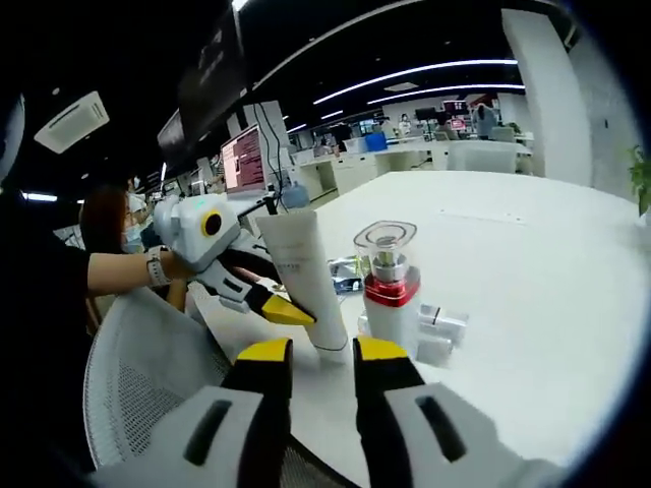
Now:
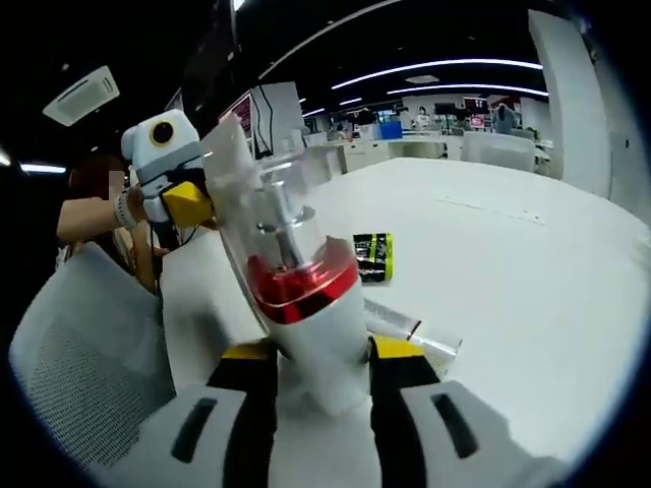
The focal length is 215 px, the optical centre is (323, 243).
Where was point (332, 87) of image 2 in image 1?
[314, 102]
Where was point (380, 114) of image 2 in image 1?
[362, 124]
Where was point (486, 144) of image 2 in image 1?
[470, 152]
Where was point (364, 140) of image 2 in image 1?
[351, 154]
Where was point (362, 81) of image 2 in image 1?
[343, 94]
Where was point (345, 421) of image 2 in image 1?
hidden
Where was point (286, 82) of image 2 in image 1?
[269, 101]
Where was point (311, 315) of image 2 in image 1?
[406, 302]
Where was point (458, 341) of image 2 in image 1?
[465, 317]
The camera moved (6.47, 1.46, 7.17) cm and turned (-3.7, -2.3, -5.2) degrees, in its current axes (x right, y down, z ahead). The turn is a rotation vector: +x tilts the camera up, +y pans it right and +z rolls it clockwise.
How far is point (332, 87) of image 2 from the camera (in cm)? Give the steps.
In image 1: (314, 102)
Lens distortion: too large to triangulate
Estimated depth: about 442.0 cm
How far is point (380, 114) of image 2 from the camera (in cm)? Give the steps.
In image 1: (362, 124)
Lens distortion: too large to triangulate
Estimated depth: about 466.4 cm
